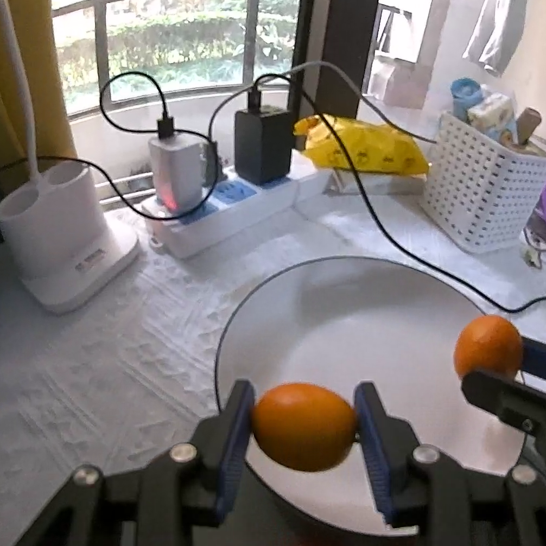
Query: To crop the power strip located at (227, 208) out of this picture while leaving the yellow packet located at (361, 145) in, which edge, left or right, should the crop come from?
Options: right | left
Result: left
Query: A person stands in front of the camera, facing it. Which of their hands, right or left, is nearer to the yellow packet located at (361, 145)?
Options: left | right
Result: left
